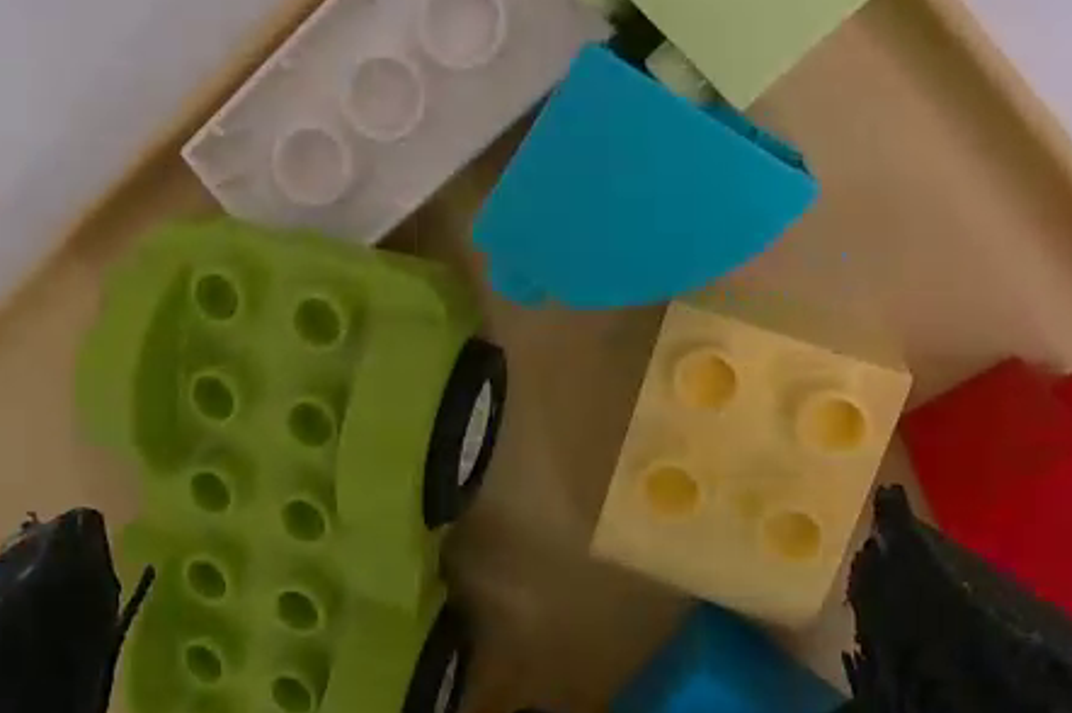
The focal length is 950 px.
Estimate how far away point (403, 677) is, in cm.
14.3
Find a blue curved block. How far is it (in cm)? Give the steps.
Pixel: (634, 195)
Edge pixels: (524, 142), (727, 270)
Apparent size = sqrt((727 - 524)^2 + (270 - 142)^2) = 240 px
Actual size ≈ 2.9 cm
Distance = focal length * actual size / apparent size = 950 * 2.9 / 240 = 11.5 cm
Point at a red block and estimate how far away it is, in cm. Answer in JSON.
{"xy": [1044, 481], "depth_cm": 11.0}
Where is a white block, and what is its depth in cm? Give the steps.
Pixel: (457, 25)
Edge pixels: (321, 5), (467, 160)
Apparent size = sqrt((467 - 321)^2 + (160 - 5)^2) = 213 px
Actual size ≈ 3.2 cm
Distance = focal length * actual size / apparent size = 950 * 3.2 / 213 = 14.3 cm
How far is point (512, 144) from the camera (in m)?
0.146
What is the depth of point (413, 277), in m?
0.133
